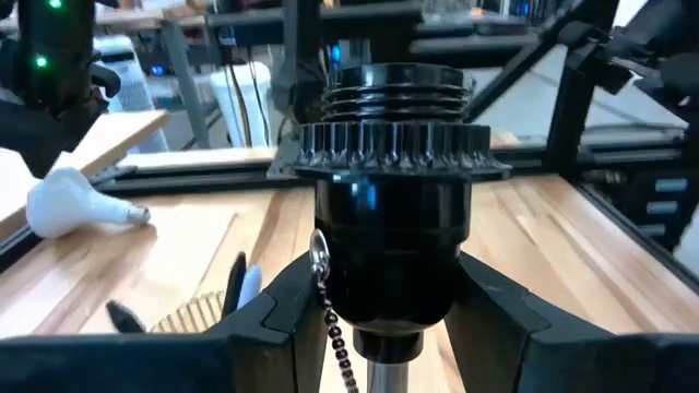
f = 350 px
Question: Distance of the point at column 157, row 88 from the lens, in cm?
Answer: 234.1 centimeters.

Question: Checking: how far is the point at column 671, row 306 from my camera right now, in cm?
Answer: 31.1 centimeters.

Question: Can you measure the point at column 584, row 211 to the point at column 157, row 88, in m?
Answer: 2.589 meters.

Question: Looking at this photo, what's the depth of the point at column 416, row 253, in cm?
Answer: 8.1 centimeters.

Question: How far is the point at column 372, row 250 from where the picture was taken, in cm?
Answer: 8.1 centimeters.

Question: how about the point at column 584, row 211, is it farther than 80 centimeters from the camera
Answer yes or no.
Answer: No.

